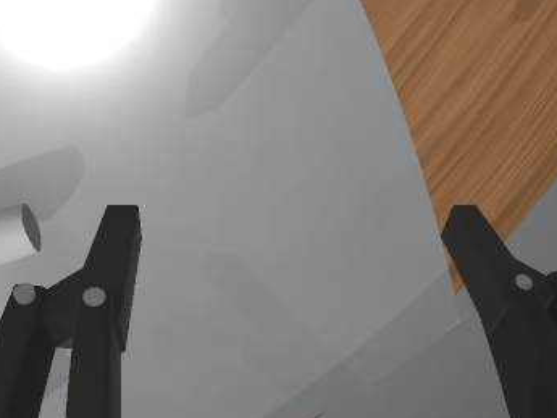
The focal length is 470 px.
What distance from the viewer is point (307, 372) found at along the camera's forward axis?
226 mm

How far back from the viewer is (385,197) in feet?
0.577

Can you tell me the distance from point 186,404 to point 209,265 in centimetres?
8.8

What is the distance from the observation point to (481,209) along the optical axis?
0.207 metres

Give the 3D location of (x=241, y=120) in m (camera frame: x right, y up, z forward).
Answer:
(-0.011, 0.026, 0.135)

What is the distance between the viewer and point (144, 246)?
147mm

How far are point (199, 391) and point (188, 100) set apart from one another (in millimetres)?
140

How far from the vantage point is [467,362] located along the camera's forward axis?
2.319m

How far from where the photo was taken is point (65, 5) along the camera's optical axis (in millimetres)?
98

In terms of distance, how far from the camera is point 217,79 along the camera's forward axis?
12.5cm

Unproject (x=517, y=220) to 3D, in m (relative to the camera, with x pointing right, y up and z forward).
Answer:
(0.127, -0.008, 0.226)

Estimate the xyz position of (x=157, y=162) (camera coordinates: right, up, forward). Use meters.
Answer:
(-0.035, 0.014, 0.132)

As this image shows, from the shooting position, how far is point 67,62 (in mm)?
106

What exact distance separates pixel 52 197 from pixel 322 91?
88 millimetres

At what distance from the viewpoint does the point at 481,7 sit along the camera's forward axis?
0.478 feet
